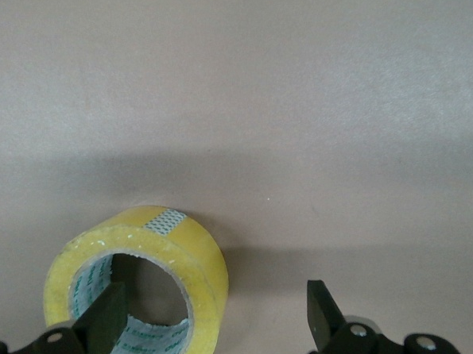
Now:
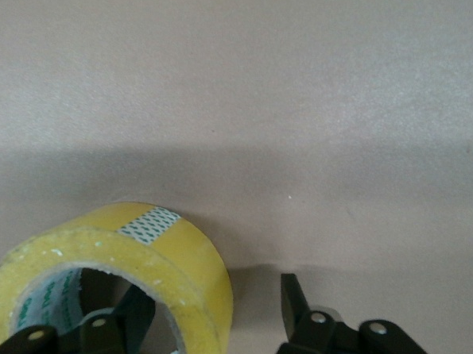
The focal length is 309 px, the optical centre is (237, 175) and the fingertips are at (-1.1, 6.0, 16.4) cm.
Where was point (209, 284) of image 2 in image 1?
[208, 262]
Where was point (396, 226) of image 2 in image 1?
[349, 218]
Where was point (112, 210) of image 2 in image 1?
[136, 212]
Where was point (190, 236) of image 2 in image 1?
[194, 230]
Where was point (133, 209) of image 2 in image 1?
[152, 211]
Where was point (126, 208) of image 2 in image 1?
[146, 210]
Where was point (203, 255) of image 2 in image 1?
[204, 243]
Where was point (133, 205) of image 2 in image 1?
[151, 208]
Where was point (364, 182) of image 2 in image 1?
[324, 186]
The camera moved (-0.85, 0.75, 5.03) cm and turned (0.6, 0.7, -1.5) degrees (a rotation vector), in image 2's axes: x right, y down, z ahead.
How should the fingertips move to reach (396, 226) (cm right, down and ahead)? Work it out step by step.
In image 1: (349, 218)
Lens distortion: small
Corrected for the turn = (349, 218) rotated by (-0.6, -0.7, 1.5) degrees = (344, 224)
Parallax in x = 344 - 396 = -52 px
Pixels from centre = 344 - 237 = 107 px
Depth = (focal length * move right - pixels from centre * move ahead) / parallax = (309 * (-0.85) - 107 * 5.03) / (-52) = (-262.65 - 538.21) / (-52) = -800.86 / (-52) = 15.4 cm
Right of the camera = (x - centre x) * depth / focal length = (396 - 237) * 15.4 / 309 = 7.9 cm
Down from the camera = (y - centre y) * depth / focal length = (226 - 175) * 15.4 / 309 = 2.5 cm
Offset = (right, down, depth) - fingertips = (7.9, 2.5, 15.4) - (-1.1, 6.0, 16.4) = (9.0, -3.5, -1.0) cm
Is that point where the fingertips would close? no
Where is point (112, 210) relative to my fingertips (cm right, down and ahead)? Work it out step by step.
In image 1: (136, 212)
Lens distortion: small
Corrected for the turn = (136, 212) rotated by (-0.6, -0.7, 1.5) degrees = (131, 213)
Parallax in x = 131 - 112 = 19 px
Pixels from centre = 131 - 237 = -106 px
Depth = (focal length * move right - pixels from centre * move ahead) / parallax = (309 * (-0.85) - (-106) * 5.03) / 19 = (-262.65 - (-533.18)) / 19 = 270.53 / 19 = 14.2 cm
Right of the camera = (x - centre x) * depth / focal length = (112 - 237) * 14.2 / 309 = -5.7 cm
Down from the camera = (y - centre y) * depth / focal length = (210 - 175) * 14.2 / 309 = 1.6 cm
Offset = (right, down, depth) - fingertips = (-5.7, 1.6, 14.2) - (-1.1, 6.0, 16.4) = (-4.6, -4.4, -2.2) cm
Is that point where the fingertips would close? no
